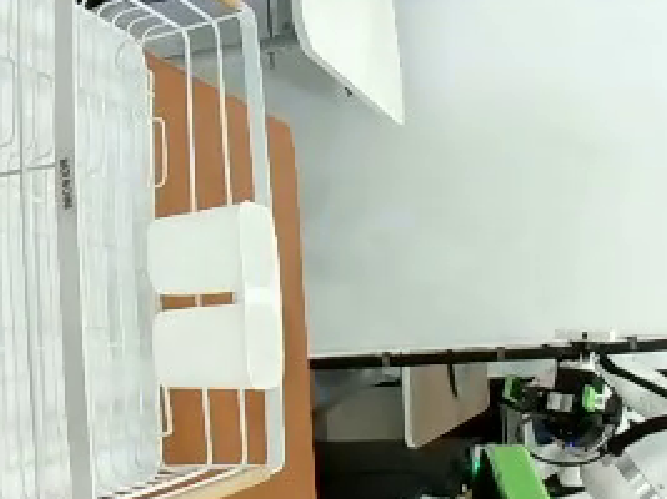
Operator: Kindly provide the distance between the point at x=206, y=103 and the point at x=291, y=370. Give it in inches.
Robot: About 15.0 in, straight-line.
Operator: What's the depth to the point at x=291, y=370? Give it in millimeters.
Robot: Looks like 1189 mm.
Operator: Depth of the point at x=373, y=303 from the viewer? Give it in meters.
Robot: 1.857 m or so.
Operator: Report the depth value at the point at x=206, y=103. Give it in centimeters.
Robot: 101.0 cm, roughly.
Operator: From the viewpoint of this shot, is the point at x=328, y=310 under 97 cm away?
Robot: no
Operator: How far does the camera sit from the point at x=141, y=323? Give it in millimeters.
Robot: Its depth is about 791 mm.
